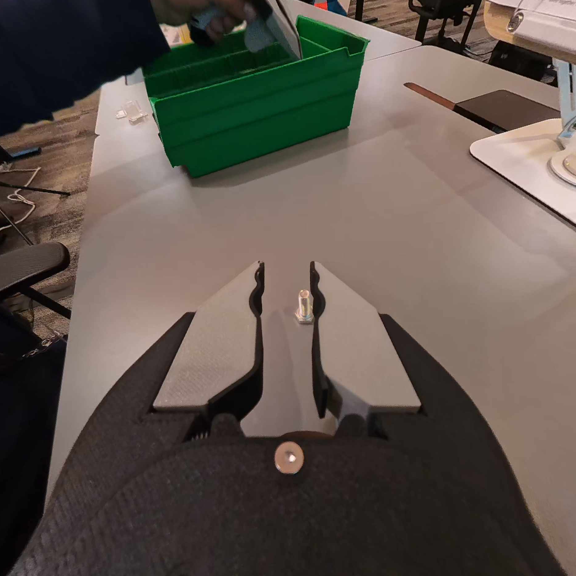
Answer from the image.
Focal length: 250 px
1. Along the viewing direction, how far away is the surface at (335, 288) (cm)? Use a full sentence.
The distance between the lens and the surface at (335, 288) is 11cm.
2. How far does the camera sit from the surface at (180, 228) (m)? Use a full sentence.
From the viewpoint of this photo, the surface at (180, 228) is 0.31m away.
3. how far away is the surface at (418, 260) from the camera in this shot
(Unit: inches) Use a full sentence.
The estimated depth of the surface at (418, 260) from the camera is 10in.
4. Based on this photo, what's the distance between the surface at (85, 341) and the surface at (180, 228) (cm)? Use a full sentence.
The real-world distance between the surface at (85, 341) and the surface at (180, 228) is approximately 16cm.
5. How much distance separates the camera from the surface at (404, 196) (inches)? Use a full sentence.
The distance between the lens and the surface at (404, 196) is 12in.
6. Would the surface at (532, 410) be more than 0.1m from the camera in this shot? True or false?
True.
